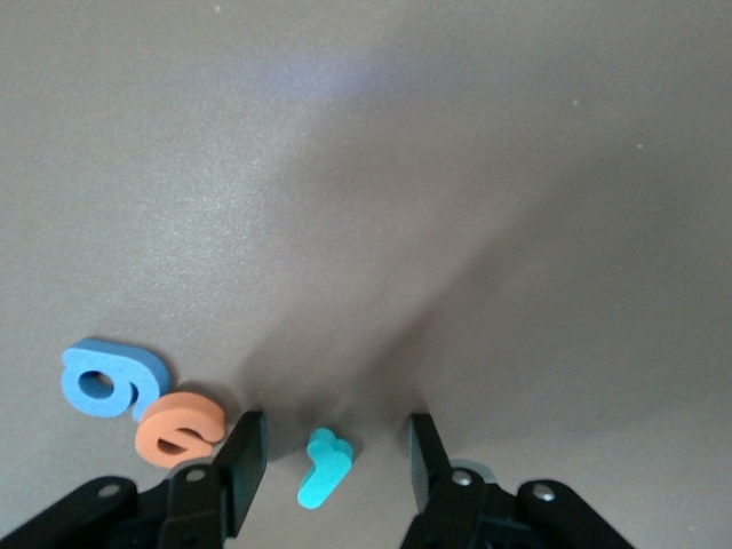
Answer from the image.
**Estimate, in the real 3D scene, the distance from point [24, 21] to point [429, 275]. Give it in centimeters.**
14.0 cm or so.

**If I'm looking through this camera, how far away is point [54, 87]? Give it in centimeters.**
It's 13.1 cm away.

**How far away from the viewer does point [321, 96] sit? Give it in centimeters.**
Around 13.0 cm.

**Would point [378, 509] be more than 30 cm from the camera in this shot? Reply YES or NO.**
NO

